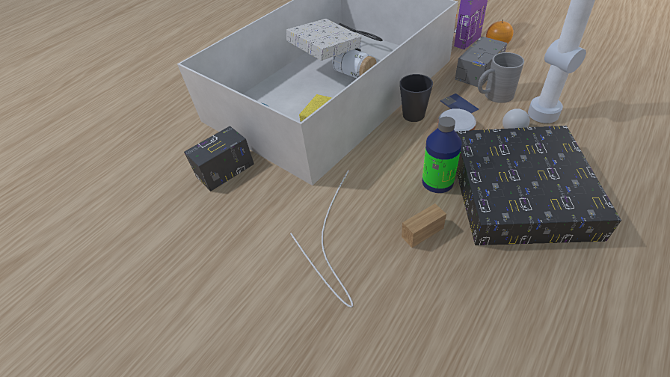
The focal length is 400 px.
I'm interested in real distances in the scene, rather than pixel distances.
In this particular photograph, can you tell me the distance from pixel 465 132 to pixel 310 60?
1.888ft

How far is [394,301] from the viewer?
2.222 feet

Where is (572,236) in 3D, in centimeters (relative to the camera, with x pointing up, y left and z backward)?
(-8.6, -42.1, -71.1)

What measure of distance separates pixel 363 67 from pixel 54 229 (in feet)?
2.679

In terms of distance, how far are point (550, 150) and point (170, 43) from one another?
1236 mm

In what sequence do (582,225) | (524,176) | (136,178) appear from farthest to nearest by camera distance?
(136,178)
(524,176)
(582,225)

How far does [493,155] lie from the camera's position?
802 mm

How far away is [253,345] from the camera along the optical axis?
0.648 m

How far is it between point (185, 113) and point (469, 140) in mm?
747

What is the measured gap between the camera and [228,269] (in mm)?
748

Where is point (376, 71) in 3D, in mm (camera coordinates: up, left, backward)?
(256, -91, -875)

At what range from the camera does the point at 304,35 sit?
1056 mm

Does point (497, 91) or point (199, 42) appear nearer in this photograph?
point (497, 91)

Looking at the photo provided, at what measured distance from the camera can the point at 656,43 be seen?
1133mm

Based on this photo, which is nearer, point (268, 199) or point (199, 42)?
point (268, 199)

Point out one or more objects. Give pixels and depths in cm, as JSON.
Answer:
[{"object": "mug", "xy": [502, 77], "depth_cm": 96.1}, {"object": "bottle", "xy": [441, 157], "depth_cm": 75.6}, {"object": "card", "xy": [458, 103], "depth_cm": 102.2}, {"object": "block", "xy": [423, 225], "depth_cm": 72.3}]

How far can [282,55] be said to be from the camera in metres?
1.185

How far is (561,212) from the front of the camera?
694 millimetres
